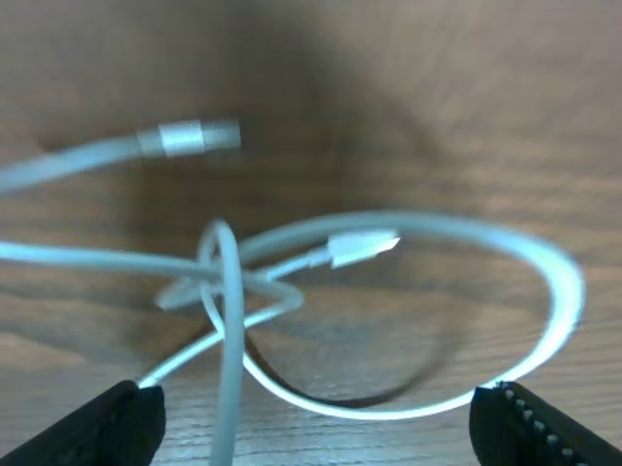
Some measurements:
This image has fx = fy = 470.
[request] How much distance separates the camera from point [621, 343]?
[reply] 7.0 in.
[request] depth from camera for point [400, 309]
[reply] 6.7 in.
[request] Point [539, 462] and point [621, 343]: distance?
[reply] 5.2 in.
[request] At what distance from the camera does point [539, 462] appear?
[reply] 2.9 in.
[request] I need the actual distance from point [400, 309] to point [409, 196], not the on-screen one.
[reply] 1.6 in.
